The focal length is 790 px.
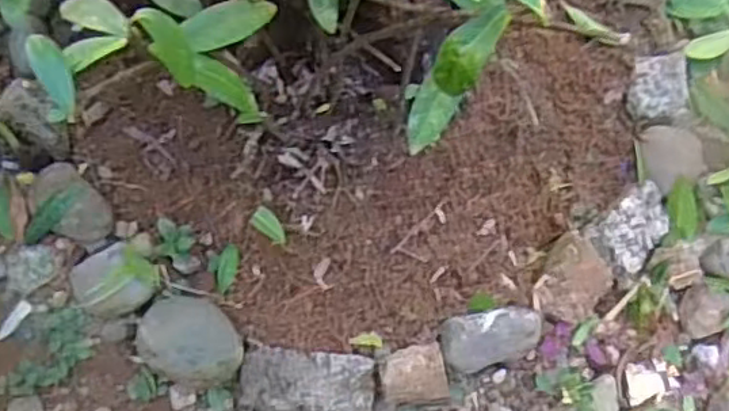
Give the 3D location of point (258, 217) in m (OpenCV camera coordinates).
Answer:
(-0.131, 0.015, 0.965)

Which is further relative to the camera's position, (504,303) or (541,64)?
(541,64)

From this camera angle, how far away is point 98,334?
0.946m

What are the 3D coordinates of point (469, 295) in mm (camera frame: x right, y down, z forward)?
(134, 114, 1002)

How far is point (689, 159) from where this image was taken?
1114mm

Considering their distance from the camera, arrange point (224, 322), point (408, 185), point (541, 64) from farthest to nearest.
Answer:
point (541, 64) → point (408, 185) → point (224, 322)

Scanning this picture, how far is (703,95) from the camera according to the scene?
1.143 metres

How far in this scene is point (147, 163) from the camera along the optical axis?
975 mm

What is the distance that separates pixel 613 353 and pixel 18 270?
745mm

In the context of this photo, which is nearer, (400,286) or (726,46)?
(400,286)

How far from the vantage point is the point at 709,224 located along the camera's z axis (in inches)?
41.39

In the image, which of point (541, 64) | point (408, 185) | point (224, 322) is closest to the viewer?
point (224, 322)

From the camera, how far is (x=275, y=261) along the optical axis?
98.8cm

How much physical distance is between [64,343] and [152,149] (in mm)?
257

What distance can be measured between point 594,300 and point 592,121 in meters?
0.263

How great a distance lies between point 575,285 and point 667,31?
418 mm

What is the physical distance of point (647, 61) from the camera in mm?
1136

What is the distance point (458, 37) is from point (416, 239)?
1.897 feet

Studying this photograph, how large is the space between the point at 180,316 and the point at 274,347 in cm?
12.1

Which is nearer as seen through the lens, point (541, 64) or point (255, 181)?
point (255, 181)

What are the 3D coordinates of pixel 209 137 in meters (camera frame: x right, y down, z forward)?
(-0.194, -0.084, 0.979)

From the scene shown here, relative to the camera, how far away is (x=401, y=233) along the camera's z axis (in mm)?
1015

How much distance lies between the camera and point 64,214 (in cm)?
92.6
